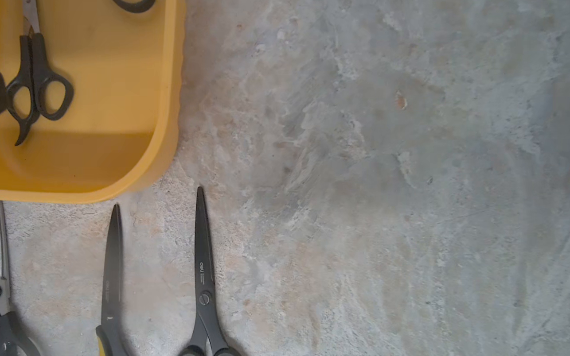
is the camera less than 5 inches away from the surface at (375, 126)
No.
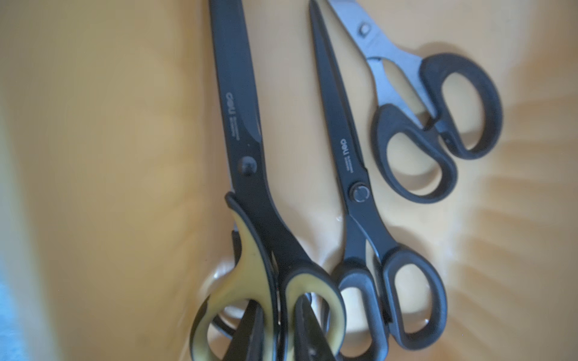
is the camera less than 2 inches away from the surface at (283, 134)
No.
